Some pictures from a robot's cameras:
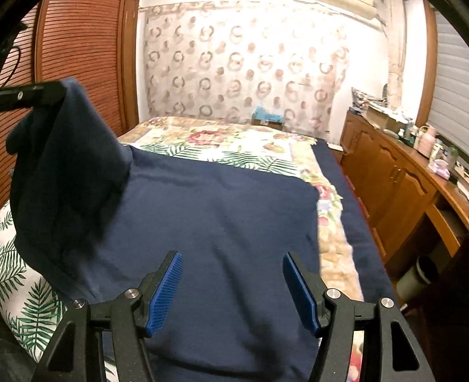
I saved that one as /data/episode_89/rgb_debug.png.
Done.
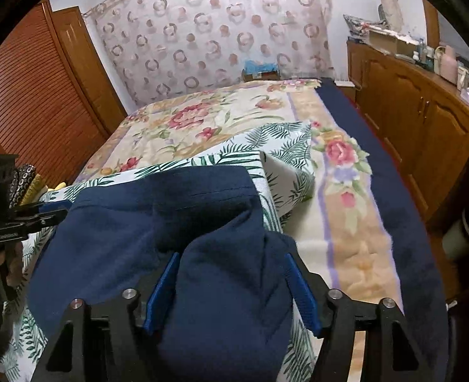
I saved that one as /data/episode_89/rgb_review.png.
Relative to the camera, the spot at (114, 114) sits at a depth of 1.34 m.
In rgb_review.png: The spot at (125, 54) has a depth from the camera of 1.49 m.
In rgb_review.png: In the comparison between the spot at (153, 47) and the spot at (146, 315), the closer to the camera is the spot at (146, 315).
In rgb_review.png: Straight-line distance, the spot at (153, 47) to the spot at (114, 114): 0.84 m.
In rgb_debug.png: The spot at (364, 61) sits 1.48 m from the camera.
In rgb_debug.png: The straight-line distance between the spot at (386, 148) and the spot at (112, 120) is 2.01 m.
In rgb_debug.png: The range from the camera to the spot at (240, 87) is 1.95 m.
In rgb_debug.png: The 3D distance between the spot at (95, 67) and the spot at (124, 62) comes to 0.29 m.
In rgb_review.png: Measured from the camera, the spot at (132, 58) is 1.54 m away.
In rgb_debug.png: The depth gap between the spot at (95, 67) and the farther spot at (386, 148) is 0.41 m.
